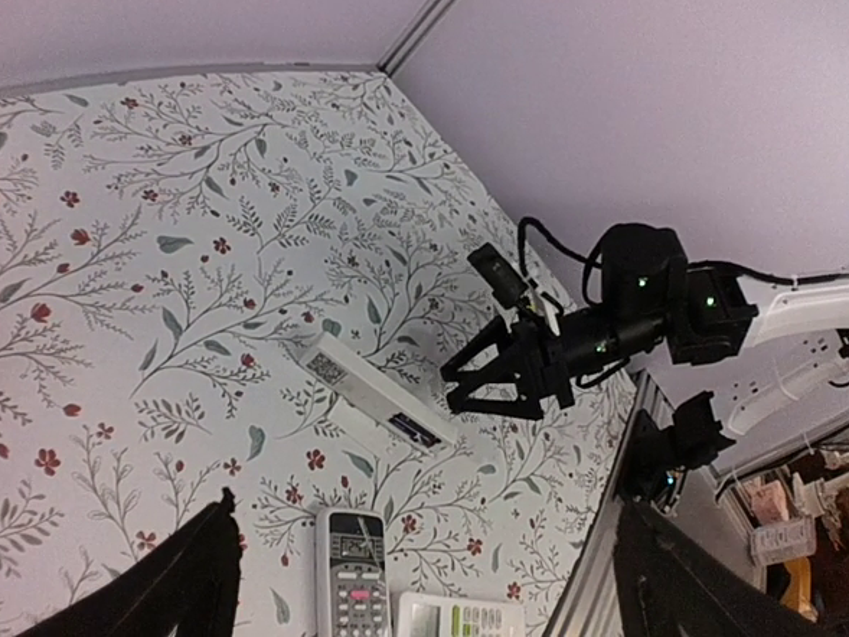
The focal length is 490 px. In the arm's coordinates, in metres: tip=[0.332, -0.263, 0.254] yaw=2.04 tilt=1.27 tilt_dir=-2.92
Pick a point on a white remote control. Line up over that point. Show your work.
White remote control: at (352, 593)
Where the gripper would land: (179, 583)
Gap right in the image ≈ 0.116 m
Gap up in the image ≈ 0.014 m (measured parallel to the ground, though from here the point appears below the landing spot)
Image right, in the arm's axes = (cos(yaw), sin(yaw)) = (cos(2.04), sin(2.04)) = (-0.452, 0.892)
Image up, in the arm's axes = (-sin(yaw), cos(yaw)) = (-0.892, -0.452)
Move = gap right · image right + gap up · image up = 0.116 · (-0.452, 0.892) + 0.014 · (-0.892, -0.452) = (-0.065, 0.097) m
Target = tip + move = (0.332, -0.263) + (-0.065, 0.097) = (0.267, -0.166) m
Distance to move = √((-0.065)² + 0.097²) = 0.117 m
Lined up to begin with (within 0.02 m)? 0.117 ≥ 0.02, so no
